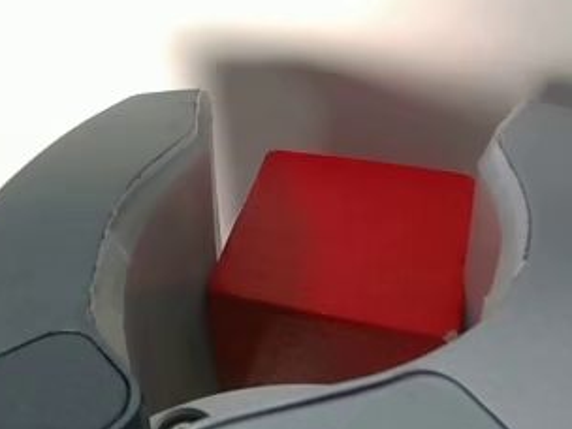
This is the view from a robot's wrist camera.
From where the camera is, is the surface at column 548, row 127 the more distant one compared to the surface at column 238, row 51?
No
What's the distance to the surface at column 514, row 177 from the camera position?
9.1 cm
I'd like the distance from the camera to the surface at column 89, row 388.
6.9 cm
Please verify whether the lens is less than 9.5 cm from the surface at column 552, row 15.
No
